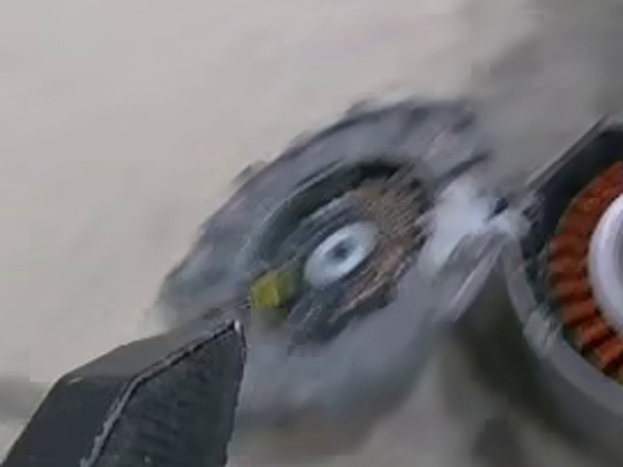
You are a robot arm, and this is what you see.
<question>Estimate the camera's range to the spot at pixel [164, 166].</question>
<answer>Approx. 26.1 cm.</answer>
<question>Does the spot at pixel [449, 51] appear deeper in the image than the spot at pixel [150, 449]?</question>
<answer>Yes.</answer>
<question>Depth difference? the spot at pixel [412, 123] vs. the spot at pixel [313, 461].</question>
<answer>Approx. 3.3 cm.</answer>
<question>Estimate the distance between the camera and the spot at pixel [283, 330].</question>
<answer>Approx. 19.7 cm.</answer>
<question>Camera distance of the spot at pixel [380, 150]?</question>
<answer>Approx. 22.0 cm.</answer>
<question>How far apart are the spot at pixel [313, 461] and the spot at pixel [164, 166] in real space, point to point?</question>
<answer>Approx. 10.5 cm.</answer>
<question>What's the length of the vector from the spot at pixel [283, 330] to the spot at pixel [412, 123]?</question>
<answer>Approx. 6.1 cm.</answer>
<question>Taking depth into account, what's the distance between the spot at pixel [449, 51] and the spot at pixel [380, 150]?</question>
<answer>Approx. 6.4 cm.</answer>
